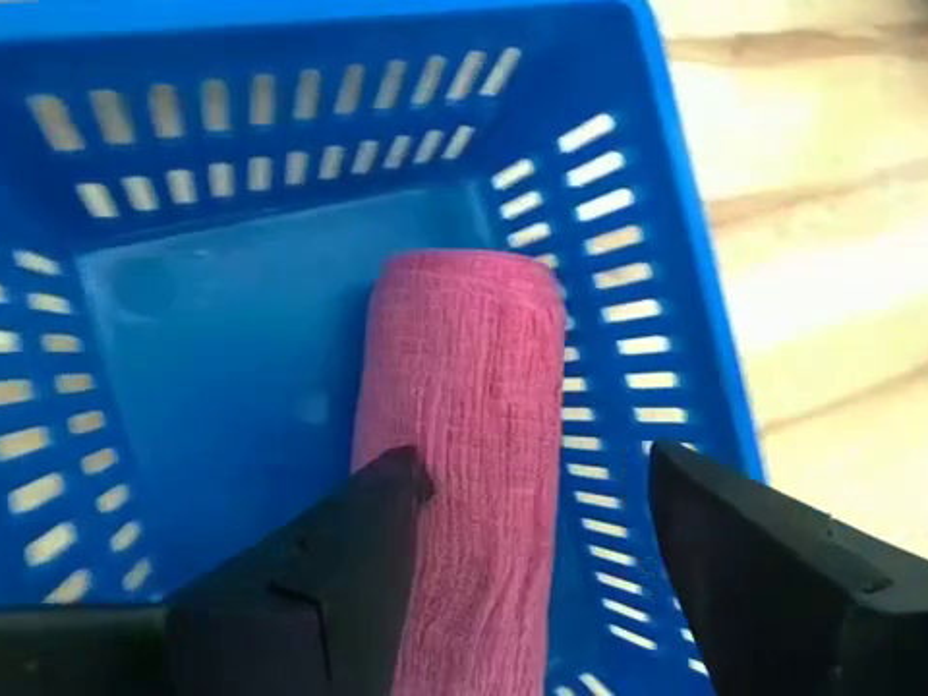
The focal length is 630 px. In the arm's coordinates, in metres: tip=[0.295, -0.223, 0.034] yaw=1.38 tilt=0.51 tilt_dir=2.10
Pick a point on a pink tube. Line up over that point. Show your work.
Pink tube: at (463, 445)
Where the gripper would land: (519, 457)
Error right in the image ≈ -0.011 m
Error up in the image ≈ 0.003 m
Image right, in the arm's axes = (cos(yaw), sin(yaw)) = (cos(1.38), sin(1.38)) = (0.190, 0.982)
Image up, in the arm's axes = (-sin(yaw), cos(yaw)) = (-0.982, 0.190)
Move = error right * image right + error up * image up = -0.011 * (0.190, 0.982) + 0.003 * (-0.982, 0.190) = (-0.005, -0.010) m
Goal = tip + move = (0.295, -0.223) + (-0.005, -0.010) = (0.290, -0.233) m
Length of the move = sqrt((-0.005)^2 + (-0.010)^2) = 0.011 m
Lined up before the move (within 0.02 m)? 0.011 < 0.02, so yes
